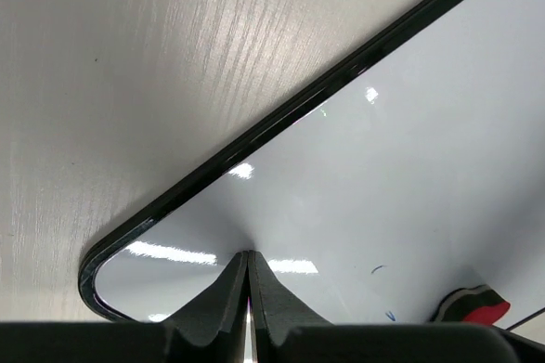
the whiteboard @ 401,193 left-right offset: 0.069 m right.
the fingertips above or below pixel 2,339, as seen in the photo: Above.
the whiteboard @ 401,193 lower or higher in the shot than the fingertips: Higher.
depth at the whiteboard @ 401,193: 0.162 m.
